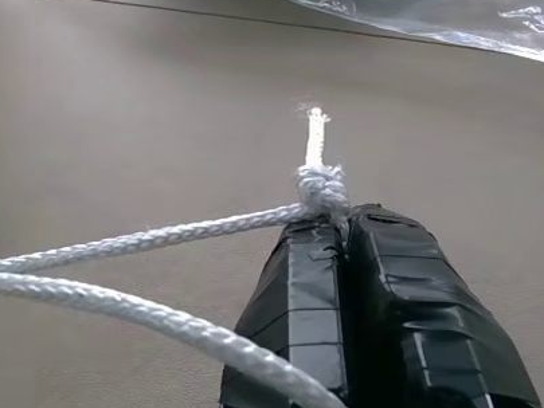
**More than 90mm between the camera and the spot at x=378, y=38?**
Yes

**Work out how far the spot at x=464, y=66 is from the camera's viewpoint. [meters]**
0.179

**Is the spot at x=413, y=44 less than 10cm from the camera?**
No

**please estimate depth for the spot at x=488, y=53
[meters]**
0.179

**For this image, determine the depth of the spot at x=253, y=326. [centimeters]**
6.5

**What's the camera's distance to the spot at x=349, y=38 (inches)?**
7.7

